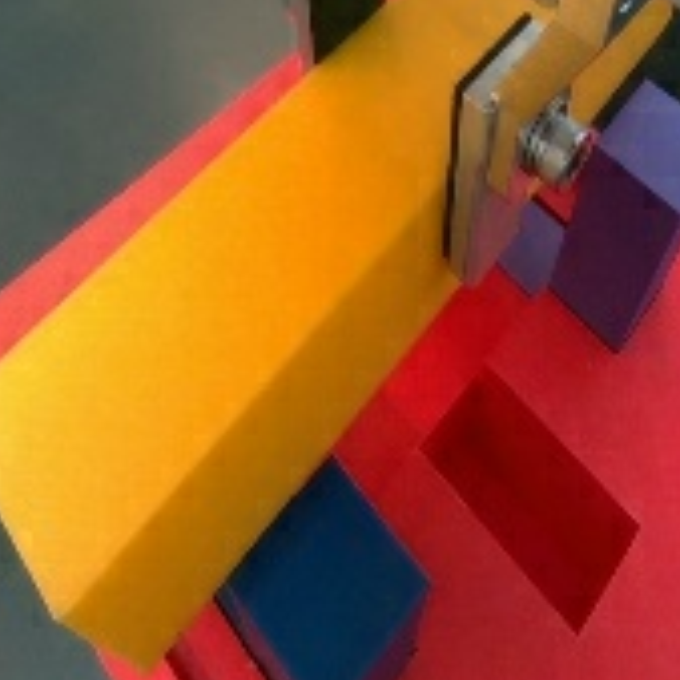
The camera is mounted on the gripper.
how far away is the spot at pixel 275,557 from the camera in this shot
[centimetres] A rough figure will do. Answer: About 13 centimetres
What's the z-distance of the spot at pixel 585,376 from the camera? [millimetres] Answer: About 208 millimetres
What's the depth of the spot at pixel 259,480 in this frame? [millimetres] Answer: About 115 millimetres
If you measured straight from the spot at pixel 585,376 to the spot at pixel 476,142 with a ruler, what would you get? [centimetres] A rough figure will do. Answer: About 12 centimetres
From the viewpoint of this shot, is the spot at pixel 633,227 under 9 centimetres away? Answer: No
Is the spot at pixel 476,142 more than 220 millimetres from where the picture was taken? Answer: No
